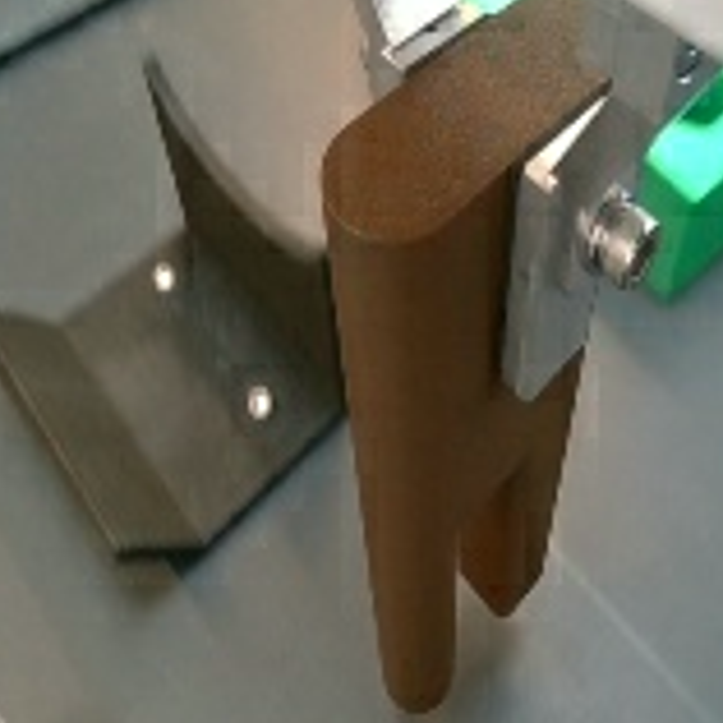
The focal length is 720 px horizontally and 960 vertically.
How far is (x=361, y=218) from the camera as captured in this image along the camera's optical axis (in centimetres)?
11.9

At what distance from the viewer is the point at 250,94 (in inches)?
17.00

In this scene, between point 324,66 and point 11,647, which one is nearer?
point 11,647

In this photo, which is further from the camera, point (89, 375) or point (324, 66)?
point (324, 66)

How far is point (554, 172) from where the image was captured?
12.1 centimetres

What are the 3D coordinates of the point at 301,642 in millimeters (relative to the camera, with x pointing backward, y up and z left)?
(-268, -79, 22)

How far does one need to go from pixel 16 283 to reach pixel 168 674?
0.18m

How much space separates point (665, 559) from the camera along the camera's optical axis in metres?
0.27

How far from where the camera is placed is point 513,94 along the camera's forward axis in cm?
12.8

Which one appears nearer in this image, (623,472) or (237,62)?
(623,472)

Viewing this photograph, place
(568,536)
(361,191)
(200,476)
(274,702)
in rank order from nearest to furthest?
(361,191) < (274,702) < (568,536) < (200,476)

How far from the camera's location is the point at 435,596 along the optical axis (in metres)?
0.19

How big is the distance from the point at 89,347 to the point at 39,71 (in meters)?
0.18

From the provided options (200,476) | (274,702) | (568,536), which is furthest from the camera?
(200,476)

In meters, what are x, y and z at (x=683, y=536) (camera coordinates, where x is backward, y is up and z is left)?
(-0.275, -0.053, -0.130)

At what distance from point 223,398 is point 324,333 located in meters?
0.06

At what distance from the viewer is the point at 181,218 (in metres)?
0.39

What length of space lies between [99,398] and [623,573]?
225 mm

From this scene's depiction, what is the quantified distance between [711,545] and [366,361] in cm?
20.2

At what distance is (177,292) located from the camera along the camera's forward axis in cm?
34.9

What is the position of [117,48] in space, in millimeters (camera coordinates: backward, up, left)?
(-462, 140, 145)

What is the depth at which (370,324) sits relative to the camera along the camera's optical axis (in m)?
0.13

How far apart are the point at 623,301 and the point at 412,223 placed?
248mm
